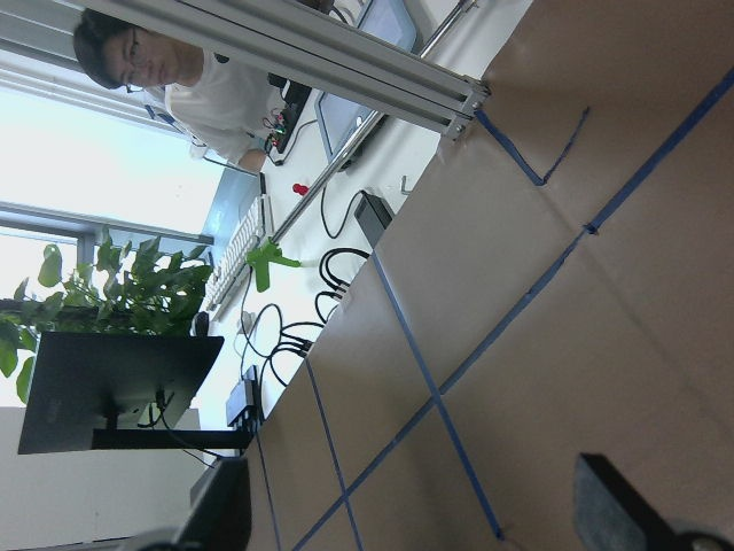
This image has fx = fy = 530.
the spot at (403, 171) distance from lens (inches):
33
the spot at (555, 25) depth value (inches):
21
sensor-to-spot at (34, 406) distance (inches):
40
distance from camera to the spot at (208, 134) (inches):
63
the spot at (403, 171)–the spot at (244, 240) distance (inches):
24
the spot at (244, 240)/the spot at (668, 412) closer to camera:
spot at (668, 412)
